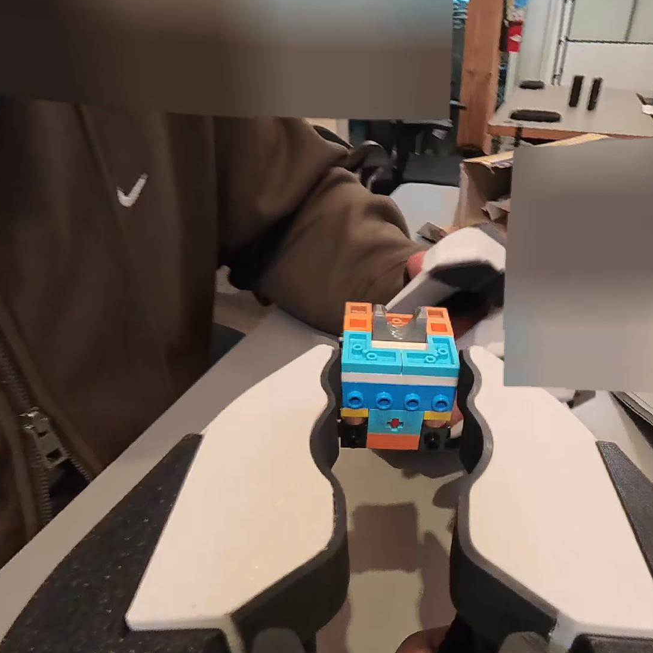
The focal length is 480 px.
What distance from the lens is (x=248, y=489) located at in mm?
82

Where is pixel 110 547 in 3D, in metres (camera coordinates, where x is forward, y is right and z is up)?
(0.074, -0.031, -0.033)

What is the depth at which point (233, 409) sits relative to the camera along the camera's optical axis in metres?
0.103

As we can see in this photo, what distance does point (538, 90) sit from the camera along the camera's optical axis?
7.837 ft

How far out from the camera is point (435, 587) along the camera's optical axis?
0.213 m

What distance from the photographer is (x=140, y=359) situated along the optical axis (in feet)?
1.147

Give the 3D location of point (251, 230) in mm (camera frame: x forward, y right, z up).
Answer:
(423, -56, 77)

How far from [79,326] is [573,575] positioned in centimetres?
31.3

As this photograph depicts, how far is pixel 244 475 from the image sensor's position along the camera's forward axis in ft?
0.280

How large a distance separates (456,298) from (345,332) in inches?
4.55

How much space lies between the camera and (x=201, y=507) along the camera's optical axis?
79 mm

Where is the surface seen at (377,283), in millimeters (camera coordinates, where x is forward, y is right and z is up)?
(375, 43, 32)

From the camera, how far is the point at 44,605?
0.219 feet

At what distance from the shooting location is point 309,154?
427 millimetres
